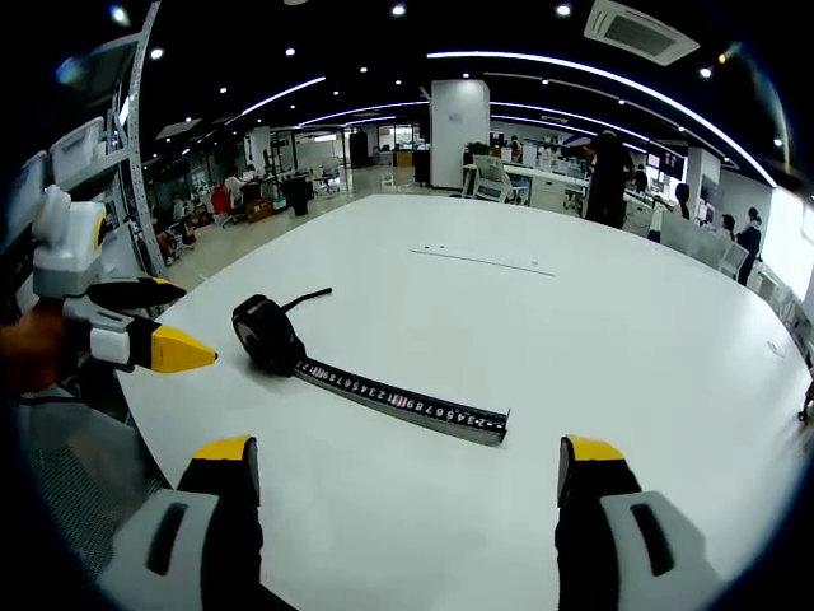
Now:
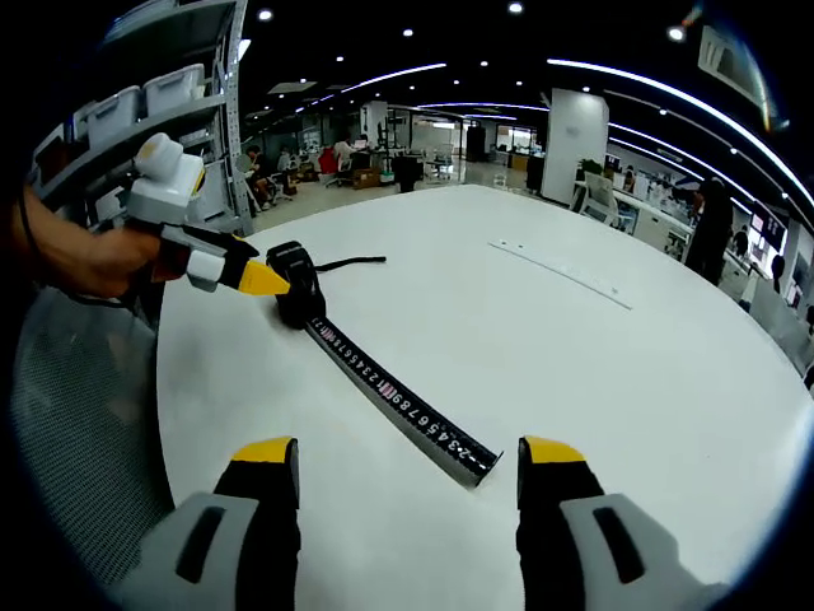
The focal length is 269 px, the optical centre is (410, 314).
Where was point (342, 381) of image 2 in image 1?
[352, 407]
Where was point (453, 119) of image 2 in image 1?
[334, 130]
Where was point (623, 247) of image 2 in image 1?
[529, 221]
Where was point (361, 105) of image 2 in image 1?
[244, 134]
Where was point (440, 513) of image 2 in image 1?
[486, 472]
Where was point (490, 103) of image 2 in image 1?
[369, 107]
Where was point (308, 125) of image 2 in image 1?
[195, 165]
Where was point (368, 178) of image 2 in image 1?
[261, 209]
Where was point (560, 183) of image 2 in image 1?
[448, 171]
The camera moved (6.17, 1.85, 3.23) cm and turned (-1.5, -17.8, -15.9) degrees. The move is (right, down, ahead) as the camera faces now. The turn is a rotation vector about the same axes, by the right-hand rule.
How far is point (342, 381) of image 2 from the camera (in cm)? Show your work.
Match in image 1: (352, 407)
Lens distortion: small
With the camera's turn undone = (352, 407) rotated by (1.5, 17.8, 15.9) degrees = (414, 389)
Shift in x = 414 - 342 = 72 px
Pixels from centre = 414 - 410 = 4 px
Depth = (focal length * move right - pixels from centre * move ahead) / shift = (269 * 6.17 - 4 * 3.23) / 72 = (1659.73 - 12.92) / 72 = 1646.81 / 72 = 22.9 cm
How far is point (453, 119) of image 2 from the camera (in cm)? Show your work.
Match in image 1: (334, 130)
Lens distortion: too large to triangulate
Estimated depth ≈ 513.9 cm
